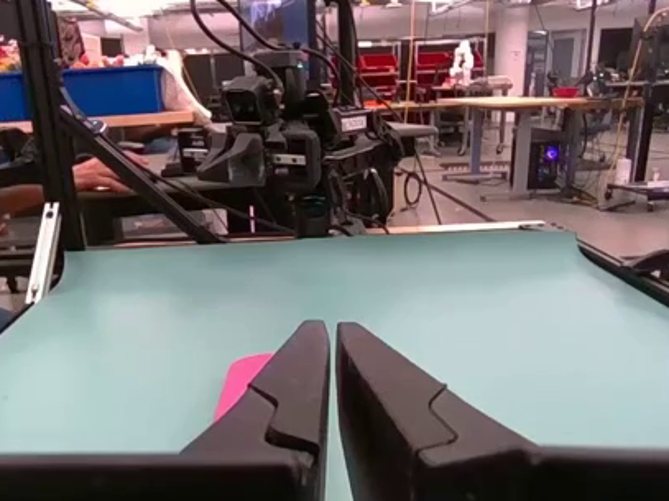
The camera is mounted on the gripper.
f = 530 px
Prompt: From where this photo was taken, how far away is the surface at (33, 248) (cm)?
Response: 67.6 cm

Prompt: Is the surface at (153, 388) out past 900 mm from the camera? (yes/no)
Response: No

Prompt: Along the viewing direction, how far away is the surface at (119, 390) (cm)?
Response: 43.8 cm

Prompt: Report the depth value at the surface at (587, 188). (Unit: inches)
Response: 179.2 in

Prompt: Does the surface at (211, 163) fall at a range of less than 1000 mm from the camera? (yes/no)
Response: Yes

